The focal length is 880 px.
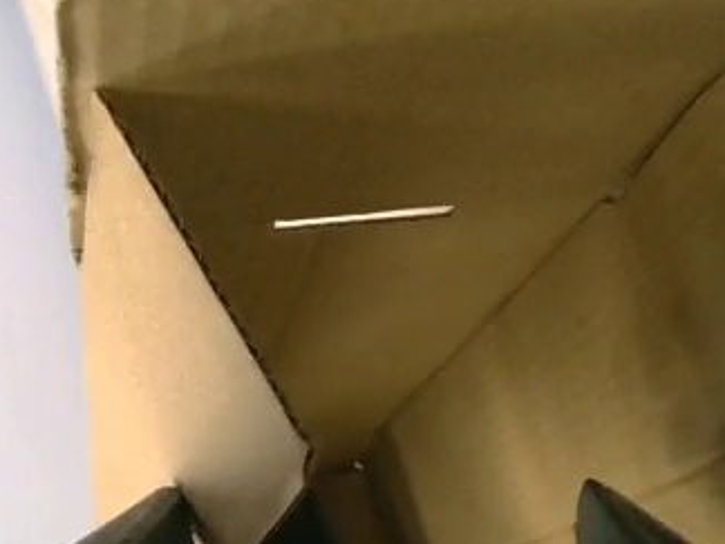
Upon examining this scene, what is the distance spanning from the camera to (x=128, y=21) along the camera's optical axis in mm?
94

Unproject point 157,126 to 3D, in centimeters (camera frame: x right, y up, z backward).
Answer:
(-2.5, 1.7, -11.1)

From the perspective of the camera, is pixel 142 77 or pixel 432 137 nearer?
pixel 142 77

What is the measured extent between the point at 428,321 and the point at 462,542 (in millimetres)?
82

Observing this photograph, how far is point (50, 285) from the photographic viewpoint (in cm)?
79.4

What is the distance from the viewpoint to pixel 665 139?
0.138m

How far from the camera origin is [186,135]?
0.114 metres

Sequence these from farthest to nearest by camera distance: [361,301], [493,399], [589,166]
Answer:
1. [493,399]
2. [361,301]
3. [589,166]

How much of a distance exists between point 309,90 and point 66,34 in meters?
0.029

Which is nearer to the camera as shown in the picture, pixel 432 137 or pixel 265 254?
pixel 432 137

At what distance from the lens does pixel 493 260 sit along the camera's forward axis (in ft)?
0.557

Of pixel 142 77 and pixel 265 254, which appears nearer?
pixel 142 77

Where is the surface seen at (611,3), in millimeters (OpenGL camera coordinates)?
(29, 31, -106)

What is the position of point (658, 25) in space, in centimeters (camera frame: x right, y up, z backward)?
(3.7, 3.0, -11.2)

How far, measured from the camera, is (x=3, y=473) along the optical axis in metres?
0.751

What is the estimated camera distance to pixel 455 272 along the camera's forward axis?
172 millimetres

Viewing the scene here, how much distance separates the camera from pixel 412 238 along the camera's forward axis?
6.08 inches

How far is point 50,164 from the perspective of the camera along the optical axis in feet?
2.674

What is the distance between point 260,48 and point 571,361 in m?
0.099

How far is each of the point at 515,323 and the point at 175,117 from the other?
0.101 meters

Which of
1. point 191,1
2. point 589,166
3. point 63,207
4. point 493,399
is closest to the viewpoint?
point 191,1

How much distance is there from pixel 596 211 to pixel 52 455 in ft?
2.318

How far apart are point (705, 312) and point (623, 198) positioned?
2.5cm
